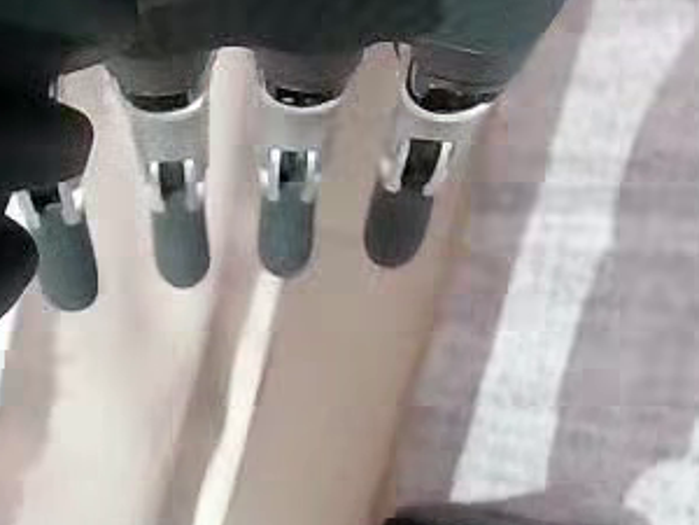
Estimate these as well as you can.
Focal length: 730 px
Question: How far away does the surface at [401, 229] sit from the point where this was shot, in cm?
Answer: It's about 16.8 centimetres away.

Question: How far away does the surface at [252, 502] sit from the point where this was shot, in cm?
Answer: It's about 39.3 centimetres away.

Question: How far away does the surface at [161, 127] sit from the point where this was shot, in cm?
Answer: It's about 13.4 centimetres away.

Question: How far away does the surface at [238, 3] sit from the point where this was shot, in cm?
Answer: It's about 9.2 centimetres away.

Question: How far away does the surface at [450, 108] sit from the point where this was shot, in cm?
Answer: It's about 13.0 centimetres away.

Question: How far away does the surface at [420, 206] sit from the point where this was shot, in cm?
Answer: It's about 16.3 centimetres away.

